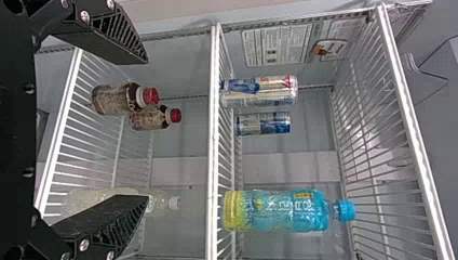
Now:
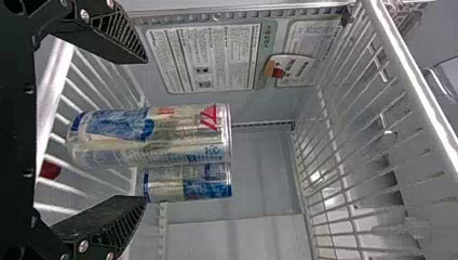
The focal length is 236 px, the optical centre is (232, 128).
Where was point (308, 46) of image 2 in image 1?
[344, 34]
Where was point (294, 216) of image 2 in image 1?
[330, 152]
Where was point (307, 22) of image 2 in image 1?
[343, 20]
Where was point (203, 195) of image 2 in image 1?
[272, 130]
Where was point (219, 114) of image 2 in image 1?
[291, 80]
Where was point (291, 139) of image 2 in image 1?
[330, 98]
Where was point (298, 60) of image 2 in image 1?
[337, 43]
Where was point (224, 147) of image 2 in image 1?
[293, 97]
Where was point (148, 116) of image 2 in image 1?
[256, 81]
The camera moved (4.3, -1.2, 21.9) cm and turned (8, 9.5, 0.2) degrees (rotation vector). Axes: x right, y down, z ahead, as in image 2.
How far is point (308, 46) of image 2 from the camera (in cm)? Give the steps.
Match in image 1: (344, 34)
Lens distortion: small
With the camera's turn undone = (344, 34) rotated by (-8, -9.5, -0.2) degrees = (295, 74)
Shift in y = 74 - 46 = 28 px
Pixels from centre = 74 - 128 = -54 px
Depth = (focal length * move down - pixels from centre * move ahead) / shift = (236 * (-1.2) - (-54) * 21.9) / 28 = (-283.2 - (-1182.6)) / 28 = 899.4 / 28 = 32.1 cm
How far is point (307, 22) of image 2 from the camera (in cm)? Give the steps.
Match in image 1: (343, 20)
Lens distortion: small
With the camera's turn undone = (343, 20) rotated by (-8, -9.5, -0.2) degrees = (294, 62)
Shift in y = 62 - 22 = 40 px
Pixels from centre = 62 - 128 = -66 px
Depth = (focal length * move down - pixels from centre * move ahead) / shift = (236 * (-1.2) - (-66) * 21.9) / 40 = (-283.2 - (-1445.4)) / 40 = 1162.2 / 40 = 29.1 cm
